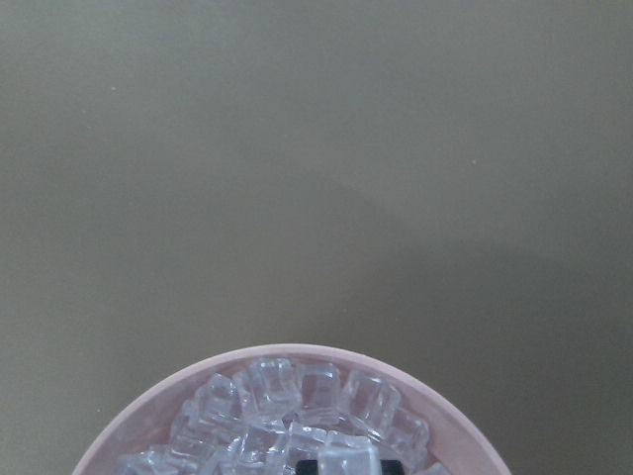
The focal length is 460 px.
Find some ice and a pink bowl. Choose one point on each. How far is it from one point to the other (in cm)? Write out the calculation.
Ice: pixel (267, 385), depth: about 21.4 cm
Pink bowl: pixel (458, 444), depth: about 21.9 cm
Offset in the image plane: about 9.5 cm
Depth offset = 21.9 - 21.4 = 0.5 cm
Straight-line distance = sqrt(offset in the image plane^2 + depth offset^2) = sqrt(9.5^2 + 0.5^2) = 9.5 cm
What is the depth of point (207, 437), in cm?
21.6
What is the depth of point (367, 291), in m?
0.285
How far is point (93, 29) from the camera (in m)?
0.312
